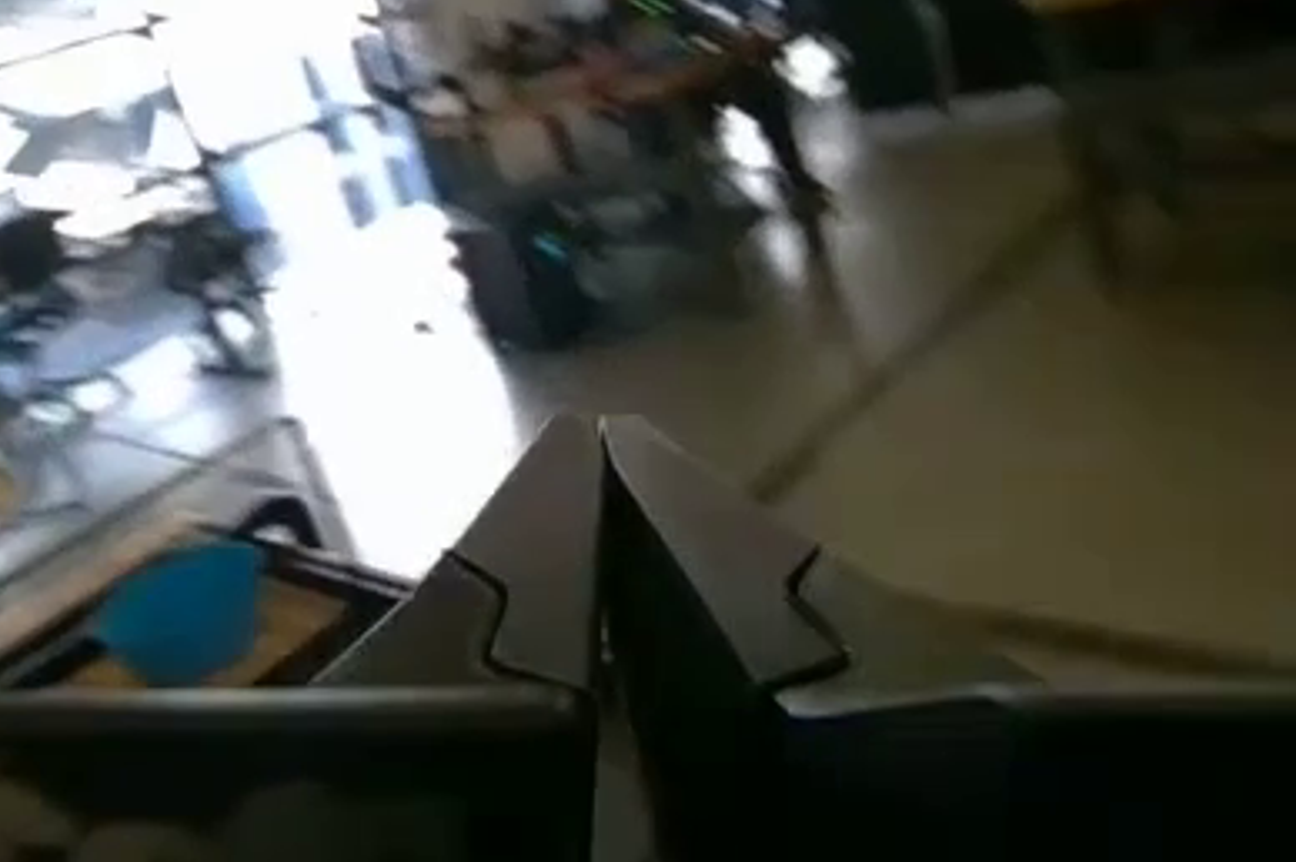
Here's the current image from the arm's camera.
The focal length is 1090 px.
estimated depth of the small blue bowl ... 29.0 in.
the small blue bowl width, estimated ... 4.0 in.
